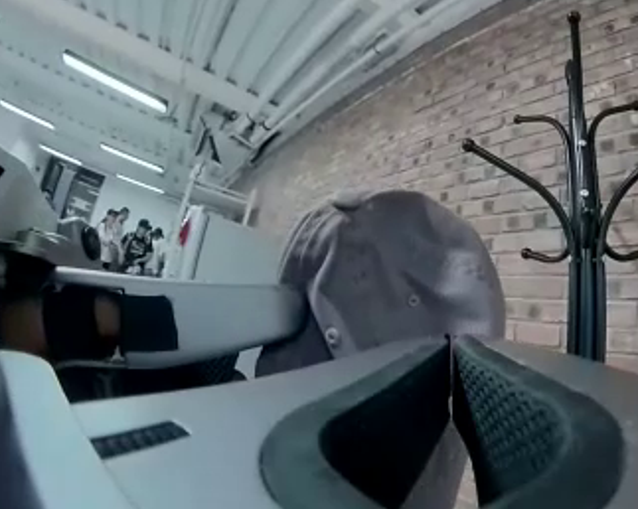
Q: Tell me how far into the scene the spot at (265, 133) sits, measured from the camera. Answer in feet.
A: 9.2
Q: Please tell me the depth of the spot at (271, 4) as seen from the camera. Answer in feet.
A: 5.7
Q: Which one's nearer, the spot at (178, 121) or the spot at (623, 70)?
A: spot at (623, 70)
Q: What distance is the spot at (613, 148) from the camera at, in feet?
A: 1.4
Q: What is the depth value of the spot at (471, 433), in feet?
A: 0.3
